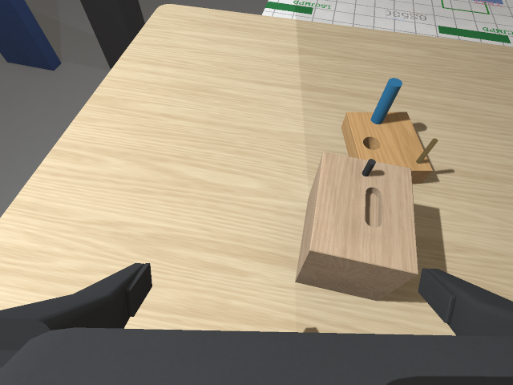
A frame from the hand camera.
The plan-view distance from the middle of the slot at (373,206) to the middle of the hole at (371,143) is 3.8 inches.
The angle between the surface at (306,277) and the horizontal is 90 deg.
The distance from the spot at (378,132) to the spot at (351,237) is 5.7 inches.
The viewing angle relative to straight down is 33 deg.
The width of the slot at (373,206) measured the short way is 0.4 inches.
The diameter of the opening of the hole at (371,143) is 0.6 inches.
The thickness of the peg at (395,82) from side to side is 0.5 inches.
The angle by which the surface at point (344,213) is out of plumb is 90 deg.
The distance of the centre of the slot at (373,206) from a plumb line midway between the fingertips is 3.4 inches.
